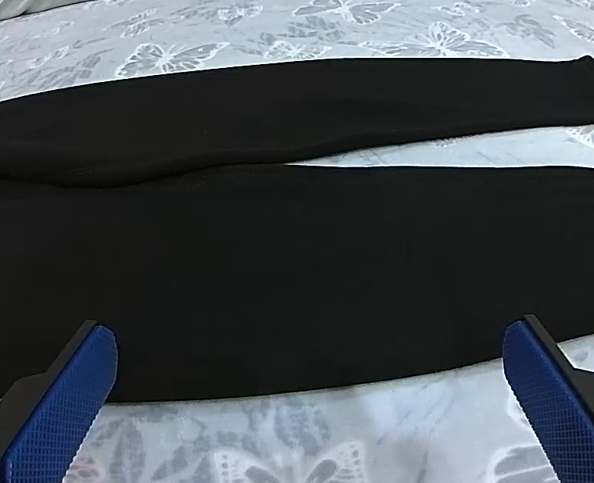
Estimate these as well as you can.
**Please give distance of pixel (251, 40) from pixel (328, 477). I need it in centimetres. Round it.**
52 cm

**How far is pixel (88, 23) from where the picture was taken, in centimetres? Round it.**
72 cm

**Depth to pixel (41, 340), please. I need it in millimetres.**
248 mm

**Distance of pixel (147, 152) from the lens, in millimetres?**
358 mm

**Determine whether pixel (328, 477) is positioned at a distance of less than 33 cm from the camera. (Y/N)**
Y

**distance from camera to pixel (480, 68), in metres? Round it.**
0.45 m

